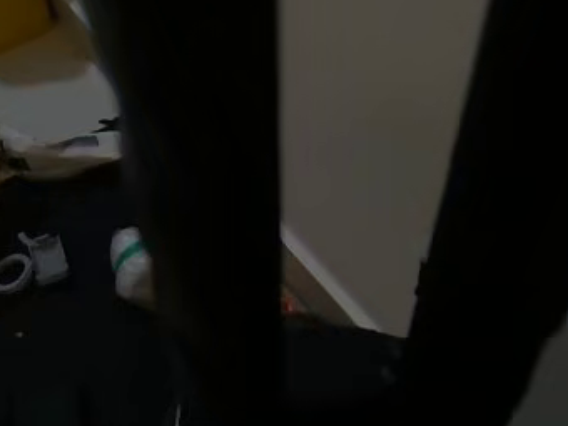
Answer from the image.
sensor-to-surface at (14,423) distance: 27.6 inches
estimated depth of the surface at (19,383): 29.1 inches
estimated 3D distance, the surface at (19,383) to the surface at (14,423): 2.0 inches
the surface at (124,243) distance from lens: 31.7 inches
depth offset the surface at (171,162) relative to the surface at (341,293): -26.6 inches
